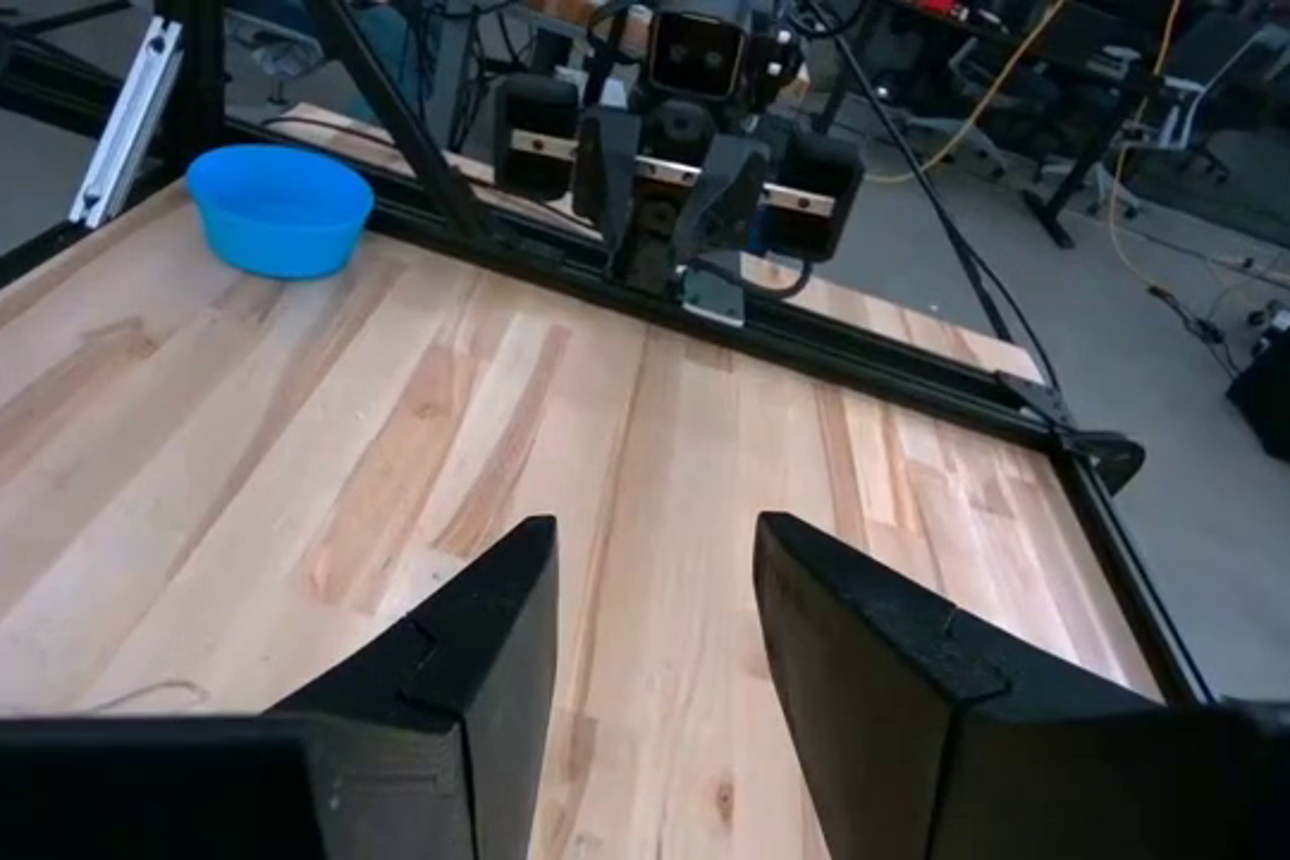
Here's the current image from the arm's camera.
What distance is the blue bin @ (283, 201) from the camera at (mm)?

About 561 millimetres.

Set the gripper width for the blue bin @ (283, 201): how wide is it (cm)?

Close to 10.6 centimetres.

